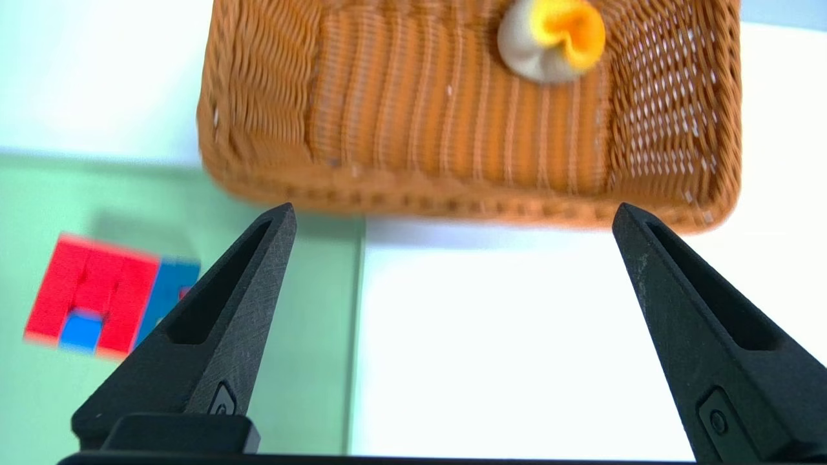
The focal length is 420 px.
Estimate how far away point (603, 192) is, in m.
0.301
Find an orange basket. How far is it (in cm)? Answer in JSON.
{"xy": [371, 117], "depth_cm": 29.7}
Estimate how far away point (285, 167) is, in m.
0.239
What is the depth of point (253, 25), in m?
0.235
